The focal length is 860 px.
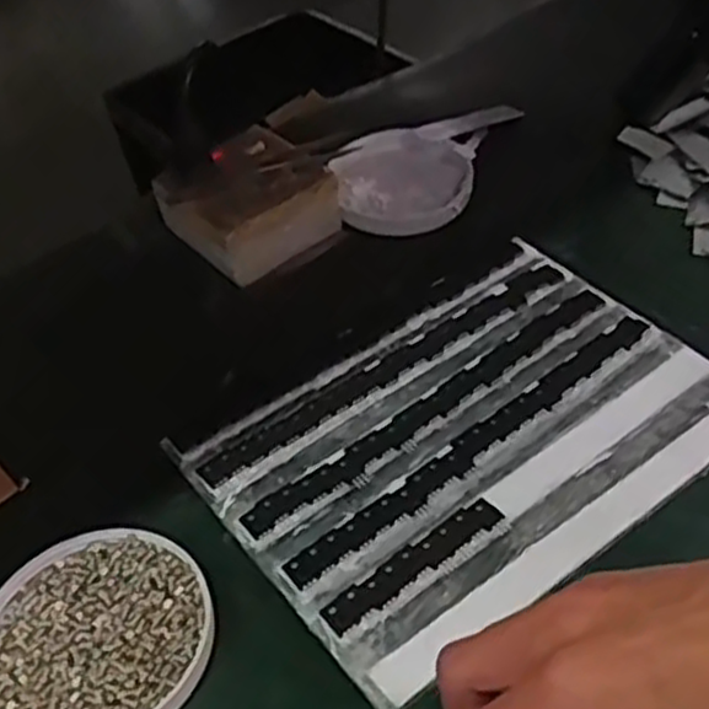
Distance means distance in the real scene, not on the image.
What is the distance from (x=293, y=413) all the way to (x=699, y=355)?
215mm

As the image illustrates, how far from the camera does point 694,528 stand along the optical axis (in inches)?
15.06

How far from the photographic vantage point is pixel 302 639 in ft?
1.20

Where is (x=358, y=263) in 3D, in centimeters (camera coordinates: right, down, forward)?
(0.3, -6.0, 57.7)

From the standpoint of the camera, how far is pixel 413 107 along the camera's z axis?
0.67m

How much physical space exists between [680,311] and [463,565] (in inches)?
8.07

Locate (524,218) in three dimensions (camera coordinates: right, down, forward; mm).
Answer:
(109, -87, 548)

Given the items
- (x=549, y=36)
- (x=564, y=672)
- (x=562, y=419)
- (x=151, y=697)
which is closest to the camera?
(x=564, y=672)

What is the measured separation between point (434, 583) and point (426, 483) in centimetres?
5.1

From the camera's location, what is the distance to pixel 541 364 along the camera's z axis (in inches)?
17.73

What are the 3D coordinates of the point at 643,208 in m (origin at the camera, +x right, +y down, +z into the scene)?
(0.188, -0.095, 0.554)

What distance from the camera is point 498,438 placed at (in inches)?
16.53

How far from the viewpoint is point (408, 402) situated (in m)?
0.45

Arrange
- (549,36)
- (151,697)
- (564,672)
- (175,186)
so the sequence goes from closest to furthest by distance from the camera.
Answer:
(564,672)
(151,697)
(175,186)
(549,36)

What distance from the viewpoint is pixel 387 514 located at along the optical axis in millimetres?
397

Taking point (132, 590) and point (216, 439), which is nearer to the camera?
point (132, 590)

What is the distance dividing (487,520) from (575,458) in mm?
58

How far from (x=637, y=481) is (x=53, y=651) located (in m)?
0.27

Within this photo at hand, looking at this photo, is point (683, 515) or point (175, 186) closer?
point (683, 515)

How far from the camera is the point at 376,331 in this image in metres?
0.59

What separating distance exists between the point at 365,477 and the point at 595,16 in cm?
56.0

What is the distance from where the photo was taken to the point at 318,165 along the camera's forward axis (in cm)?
55.5
